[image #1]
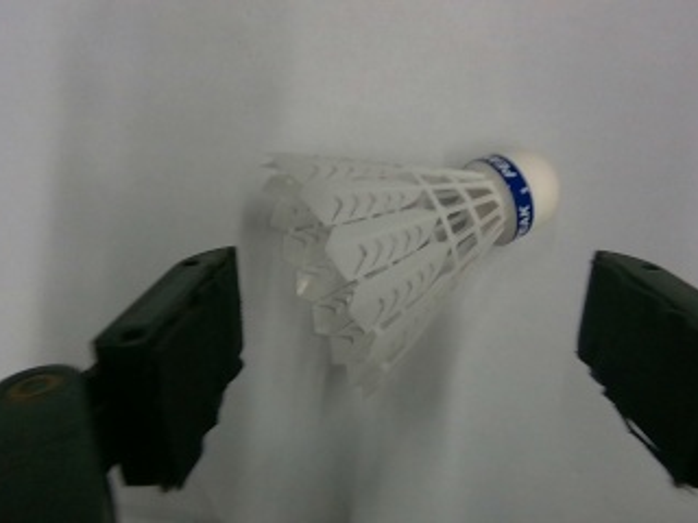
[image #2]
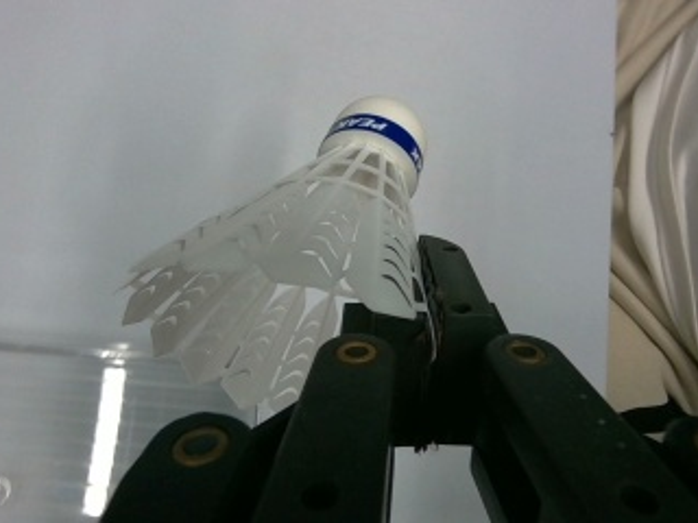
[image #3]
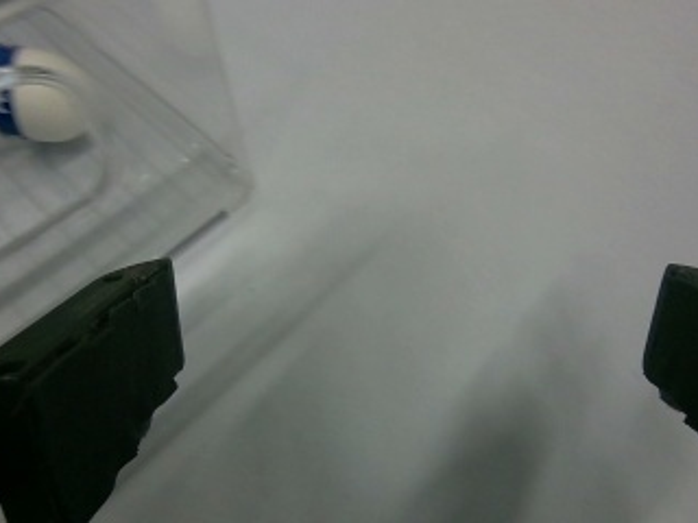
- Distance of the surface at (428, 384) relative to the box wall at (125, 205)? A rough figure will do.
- roughly 4 inches
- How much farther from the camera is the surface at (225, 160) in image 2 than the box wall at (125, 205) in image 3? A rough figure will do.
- 5 inches
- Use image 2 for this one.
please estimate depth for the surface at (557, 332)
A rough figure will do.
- roughly 11 inches
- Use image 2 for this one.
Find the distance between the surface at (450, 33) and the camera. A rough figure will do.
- roughly 11 inches
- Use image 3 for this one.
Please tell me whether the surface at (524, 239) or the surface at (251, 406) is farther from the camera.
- the surface at (524, 239)
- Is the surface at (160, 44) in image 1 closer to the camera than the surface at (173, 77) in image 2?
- yep
